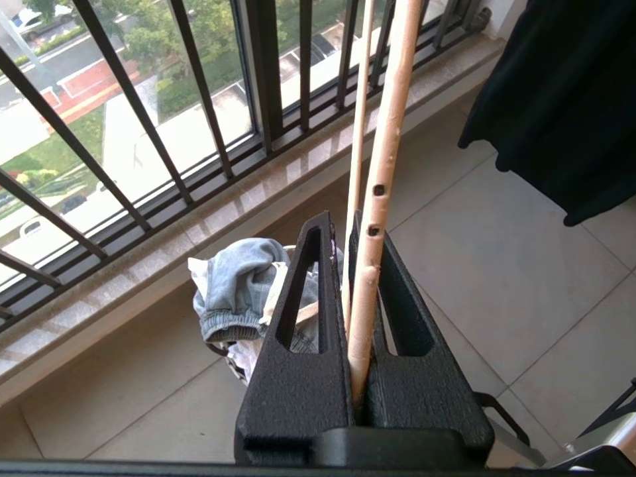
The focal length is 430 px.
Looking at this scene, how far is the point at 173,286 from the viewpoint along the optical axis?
1.31 m

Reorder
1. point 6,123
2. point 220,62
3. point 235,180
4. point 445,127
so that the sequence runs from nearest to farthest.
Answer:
point 6,123 → point 220,62 → point 235,180 → point 445,127

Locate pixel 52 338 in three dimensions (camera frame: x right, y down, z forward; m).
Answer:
(-0.671, 0.252, 1.059)

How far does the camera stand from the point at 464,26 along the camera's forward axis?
1408 millimetres

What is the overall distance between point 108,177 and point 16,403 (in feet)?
2.81

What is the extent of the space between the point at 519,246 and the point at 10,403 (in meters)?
1.69

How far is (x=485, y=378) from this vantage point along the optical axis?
52.63 inches

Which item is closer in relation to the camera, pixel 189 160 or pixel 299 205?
pixel 189 160

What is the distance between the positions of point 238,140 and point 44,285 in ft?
2.03

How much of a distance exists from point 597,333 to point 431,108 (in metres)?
0.92

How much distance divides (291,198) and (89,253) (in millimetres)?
613

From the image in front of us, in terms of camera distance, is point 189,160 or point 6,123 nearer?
point 6,123

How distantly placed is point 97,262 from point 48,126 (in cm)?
45.6

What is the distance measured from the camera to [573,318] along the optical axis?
4.629ft

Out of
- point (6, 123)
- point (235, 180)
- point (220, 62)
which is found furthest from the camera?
point (235, 180)

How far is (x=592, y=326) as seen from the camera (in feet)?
4.61

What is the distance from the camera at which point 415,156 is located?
62.67 inches

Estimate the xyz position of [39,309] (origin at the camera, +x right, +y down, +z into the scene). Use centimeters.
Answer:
(-71.1, 18.2, 106.8)

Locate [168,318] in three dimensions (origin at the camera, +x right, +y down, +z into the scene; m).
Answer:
(-0.478, 0.255, 1.358)

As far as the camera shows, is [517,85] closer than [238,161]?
Yes

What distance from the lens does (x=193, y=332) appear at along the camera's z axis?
1344mm

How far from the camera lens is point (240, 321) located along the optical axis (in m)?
0.90

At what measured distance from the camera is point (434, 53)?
136.5cm
